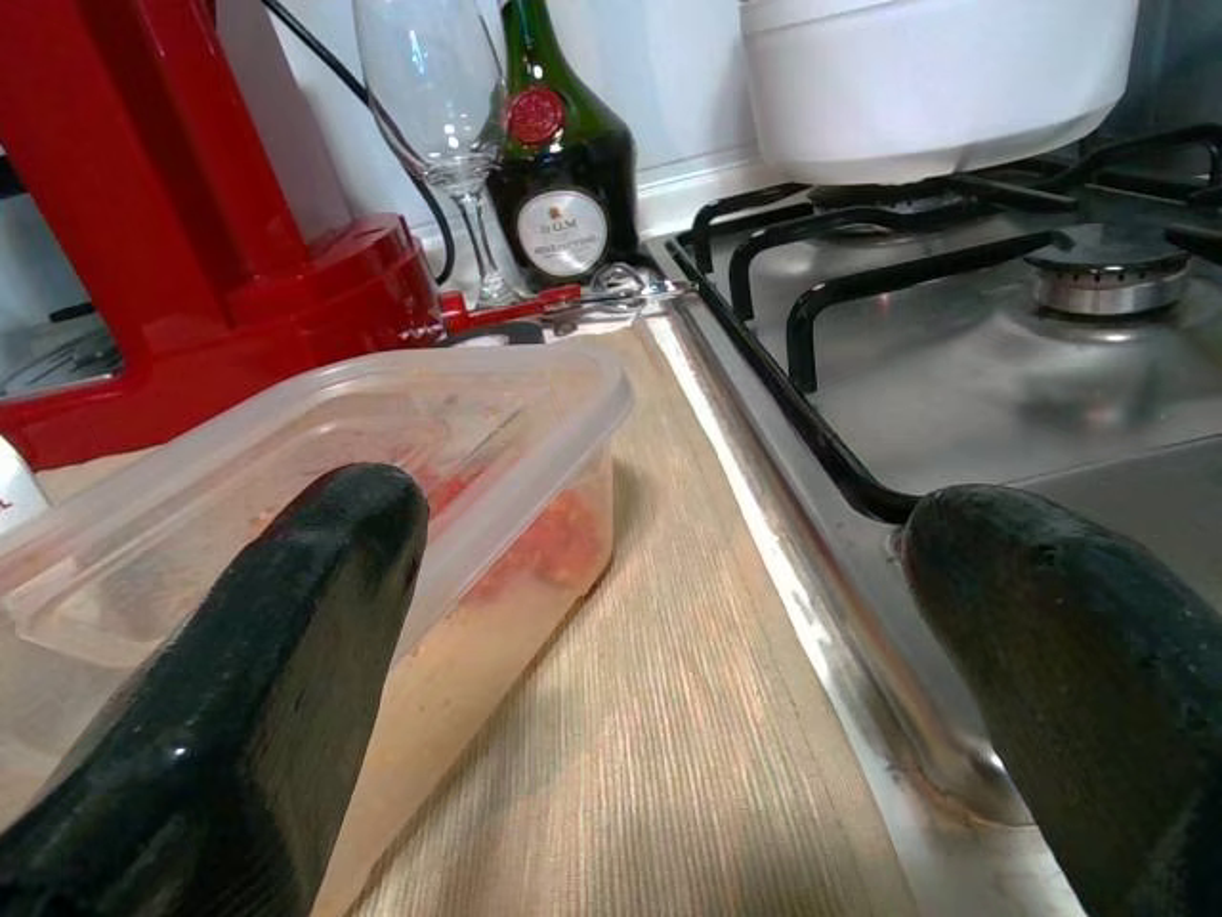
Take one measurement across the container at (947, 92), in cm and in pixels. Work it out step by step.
Real size ≈ 17.9 cm
Endpoints: (751, 92), (1121, 92)
Size in the image = 1121 - 751 = 370 px
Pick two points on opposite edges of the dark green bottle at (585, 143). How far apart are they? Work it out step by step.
Real size ≈ 8.0 cm
Endpoints: (507, 145), (633, 142)
Size in the image = √((633 - 507)² + (145 - 142)²) = 126 px
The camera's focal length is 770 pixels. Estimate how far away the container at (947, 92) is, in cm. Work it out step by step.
Distance from the camera = focal length · real size / size in the image = 770 · 17.9 / 370 = 37.3 cm
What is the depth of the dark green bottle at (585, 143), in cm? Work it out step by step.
Distance from the camera = focal length · real size / size in the image = 770 · 8.0 / 126 = 48.9 cm
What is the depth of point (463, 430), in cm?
22.7
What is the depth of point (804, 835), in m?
0.138
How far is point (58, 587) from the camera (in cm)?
17.9
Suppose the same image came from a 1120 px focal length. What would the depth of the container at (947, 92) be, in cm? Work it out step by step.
Distance from the camera = focal length · real size / size in the image = 1120 · 17.9 / 370 = 54.2 cm
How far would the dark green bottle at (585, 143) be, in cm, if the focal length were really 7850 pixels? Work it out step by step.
Distance from the camera = focal length · real size / size in the image = 7850 · 8.0 / 126 = 498.4 cm
